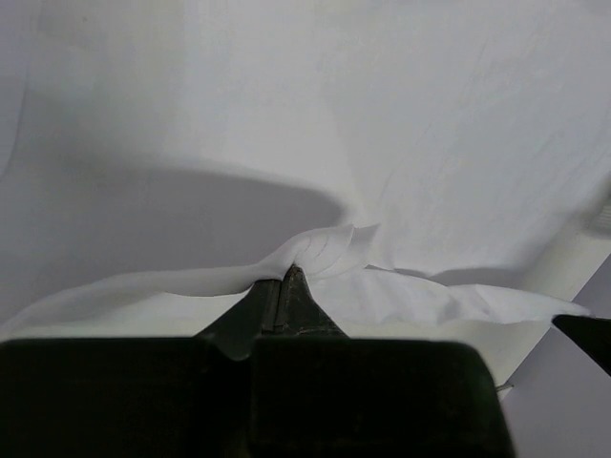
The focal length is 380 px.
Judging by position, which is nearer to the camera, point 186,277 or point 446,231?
point 186,277

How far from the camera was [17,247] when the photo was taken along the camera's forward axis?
19.3 centimetres

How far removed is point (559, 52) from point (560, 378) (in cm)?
69.9

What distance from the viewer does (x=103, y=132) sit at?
0.183 m

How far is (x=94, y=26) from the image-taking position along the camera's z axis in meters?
0.159

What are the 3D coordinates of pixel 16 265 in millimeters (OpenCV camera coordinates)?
(-151, 18, 198)

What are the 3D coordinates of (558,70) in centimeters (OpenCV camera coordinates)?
(22.1, -13.8, 31.5)

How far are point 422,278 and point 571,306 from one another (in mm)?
194

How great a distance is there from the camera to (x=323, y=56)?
0.213 m

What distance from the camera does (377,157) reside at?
27.4 cm

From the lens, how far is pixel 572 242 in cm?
53.9

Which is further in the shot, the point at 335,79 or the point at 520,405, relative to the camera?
the point at 520,405

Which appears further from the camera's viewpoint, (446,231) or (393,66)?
(446,231)

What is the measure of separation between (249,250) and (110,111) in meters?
0.126

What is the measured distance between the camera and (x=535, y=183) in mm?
398

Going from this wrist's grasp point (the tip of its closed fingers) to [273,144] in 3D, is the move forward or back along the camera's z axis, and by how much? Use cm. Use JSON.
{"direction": "forward", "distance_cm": 7.9}

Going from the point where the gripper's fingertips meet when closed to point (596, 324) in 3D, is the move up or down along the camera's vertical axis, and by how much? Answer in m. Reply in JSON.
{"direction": "down", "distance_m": 0.082}

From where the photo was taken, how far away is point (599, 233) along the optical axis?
566 mm

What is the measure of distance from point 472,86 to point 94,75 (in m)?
0.251

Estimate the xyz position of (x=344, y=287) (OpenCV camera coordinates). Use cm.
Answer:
(4.1, 5.0, 33.8)

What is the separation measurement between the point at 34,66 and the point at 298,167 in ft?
0.479

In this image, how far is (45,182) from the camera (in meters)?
0.183

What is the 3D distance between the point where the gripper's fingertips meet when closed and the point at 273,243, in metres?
0.125

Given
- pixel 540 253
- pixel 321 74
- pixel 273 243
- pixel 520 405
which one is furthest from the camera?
pixel 520 405

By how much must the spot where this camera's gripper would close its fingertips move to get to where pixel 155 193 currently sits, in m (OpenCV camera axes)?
(-0.076, -0.039, 0.062)

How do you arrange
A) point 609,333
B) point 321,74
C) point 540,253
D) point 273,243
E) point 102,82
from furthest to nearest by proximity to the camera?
1. point 540,253
2. point 609,333
3. point 273,243
4. point 321,74
5. point 102,82

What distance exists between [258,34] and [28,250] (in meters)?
0.165
